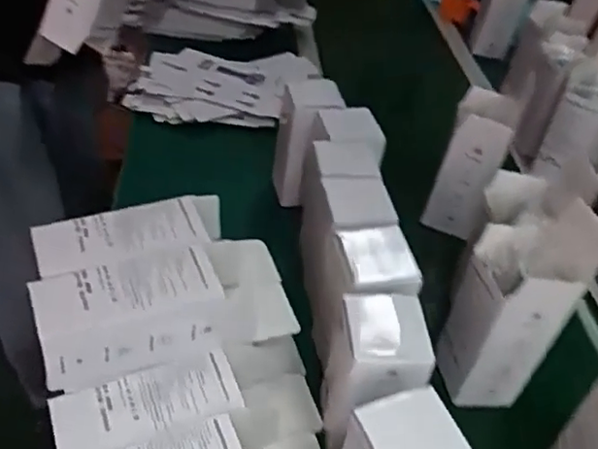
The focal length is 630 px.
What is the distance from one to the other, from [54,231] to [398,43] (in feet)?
2.702

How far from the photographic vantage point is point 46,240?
606 millimetres

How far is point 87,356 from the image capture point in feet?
1.820

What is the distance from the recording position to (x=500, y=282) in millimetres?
619

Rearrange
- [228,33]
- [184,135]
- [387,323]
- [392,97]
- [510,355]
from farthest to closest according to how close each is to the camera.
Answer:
[392,97], [228,33], [184,135], [510,355], [387,323]

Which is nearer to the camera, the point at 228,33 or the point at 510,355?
the point at 510,355

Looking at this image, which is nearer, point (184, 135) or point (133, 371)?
point (133, 371)

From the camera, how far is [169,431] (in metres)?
0.547

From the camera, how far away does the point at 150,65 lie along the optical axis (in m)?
1.097

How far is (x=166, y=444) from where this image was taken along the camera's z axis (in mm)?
538

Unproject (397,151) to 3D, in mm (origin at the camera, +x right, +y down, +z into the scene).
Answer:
(234, -174, 1489)

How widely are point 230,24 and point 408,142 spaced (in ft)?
1.659

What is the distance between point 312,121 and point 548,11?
0.596 meters

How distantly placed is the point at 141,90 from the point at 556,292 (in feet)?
2.460

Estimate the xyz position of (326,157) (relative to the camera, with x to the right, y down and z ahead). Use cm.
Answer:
(3.2, -7.7, 72.5)

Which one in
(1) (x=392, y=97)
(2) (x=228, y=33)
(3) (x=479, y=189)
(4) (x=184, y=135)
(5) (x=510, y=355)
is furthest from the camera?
(1) (x=392, y=97)

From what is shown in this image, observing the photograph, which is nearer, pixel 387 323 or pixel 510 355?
pixel 387 323

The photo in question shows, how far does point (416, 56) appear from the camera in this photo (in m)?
1.235

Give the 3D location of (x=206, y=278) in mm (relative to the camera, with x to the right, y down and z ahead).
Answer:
(-88, 51, 593)

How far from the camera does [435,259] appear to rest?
3.005ft

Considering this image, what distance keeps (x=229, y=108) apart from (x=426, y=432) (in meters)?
0.698

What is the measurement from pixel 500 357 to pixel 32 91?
2.866 ft

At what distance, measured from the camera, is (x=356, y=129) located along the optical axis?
76.4 cm
